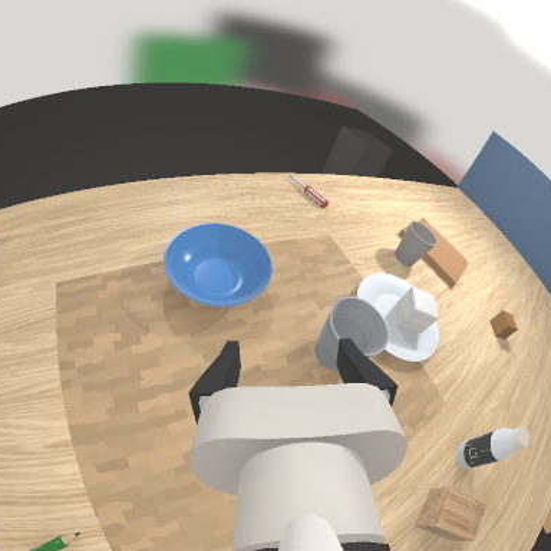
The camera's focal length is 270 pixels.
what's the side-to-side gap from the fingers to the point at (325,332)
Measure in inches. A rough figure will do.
Right: 2 inches
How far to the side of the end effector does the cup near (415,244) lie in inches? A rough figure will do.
Right: 11 inches
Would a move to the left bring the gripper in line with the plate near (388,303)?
No
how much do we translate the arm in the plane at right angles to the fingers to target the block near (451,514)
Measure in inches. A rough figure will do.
Right: 8 inches / down: 9 inches
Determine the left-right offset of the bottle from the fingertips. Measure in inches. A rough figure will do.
Right: 11 inches
